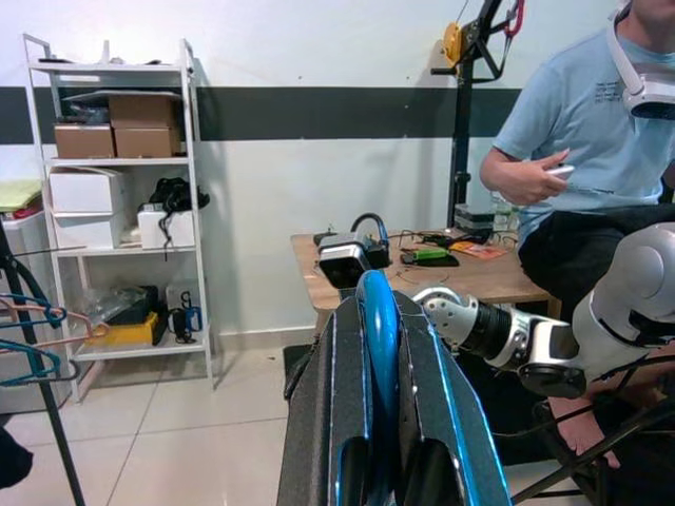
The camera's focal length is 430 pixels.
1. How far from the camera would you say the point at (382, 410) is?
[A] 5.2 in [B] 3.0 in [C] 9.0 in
[B]
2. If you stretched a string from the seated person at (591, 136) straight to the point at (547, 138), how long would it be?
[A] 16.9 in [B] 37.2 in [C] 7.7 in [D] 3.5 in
[D]
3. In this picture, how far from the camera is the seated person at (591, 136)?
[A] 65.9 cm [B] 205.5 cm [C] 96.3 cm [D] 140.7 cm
[C]
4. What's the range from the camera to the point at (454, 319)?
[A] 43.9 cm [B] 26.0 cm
[A]
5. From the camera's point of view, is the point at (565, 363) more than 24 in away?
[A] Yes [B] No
[B]
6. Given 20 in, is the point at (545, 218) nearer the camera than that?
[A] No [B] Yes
[A]
